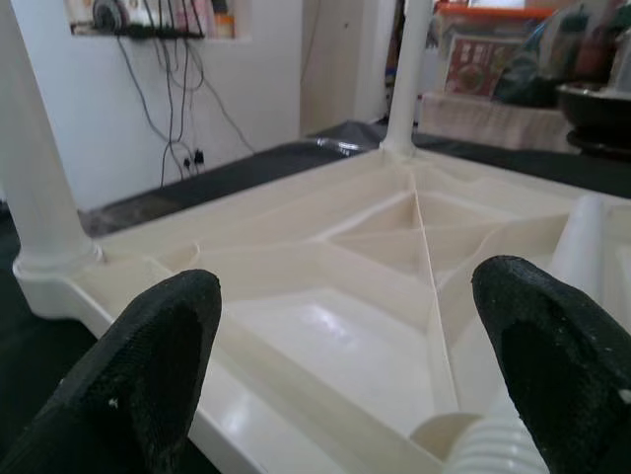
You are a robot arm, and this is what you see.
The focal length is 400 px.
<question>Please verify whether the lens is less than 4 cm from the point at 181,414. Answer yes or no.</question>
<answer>No</answer>
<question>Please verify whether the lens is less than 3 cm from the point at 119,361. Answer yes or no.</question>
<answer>No</answer>
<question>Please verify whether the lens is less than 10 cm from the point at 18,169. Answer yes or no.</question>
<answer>No</answer>
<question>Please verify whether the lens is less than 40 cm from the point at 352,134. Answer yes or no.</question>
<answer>No</answer>
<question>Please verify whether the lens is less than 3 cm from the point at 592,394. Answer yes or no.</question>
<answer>No</answer>
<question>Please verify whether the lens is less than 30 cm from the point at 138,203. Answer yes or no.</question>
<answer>No</answer>
